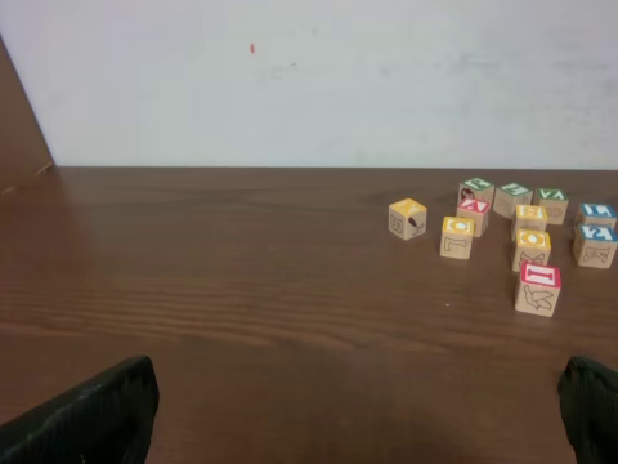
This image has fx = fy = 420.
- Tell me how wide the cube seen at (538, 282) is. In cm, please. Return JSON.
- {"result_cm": 3.0}
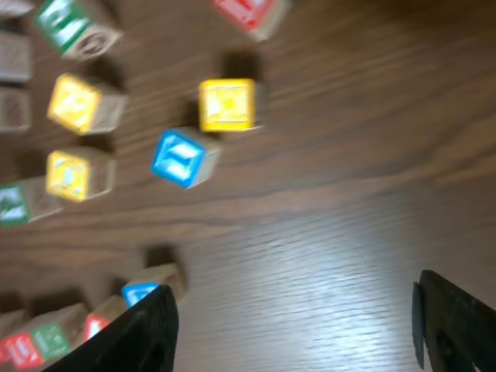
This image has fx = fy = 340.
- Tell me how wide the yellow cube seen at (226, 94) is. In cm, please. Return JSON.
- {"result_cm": 3.5}
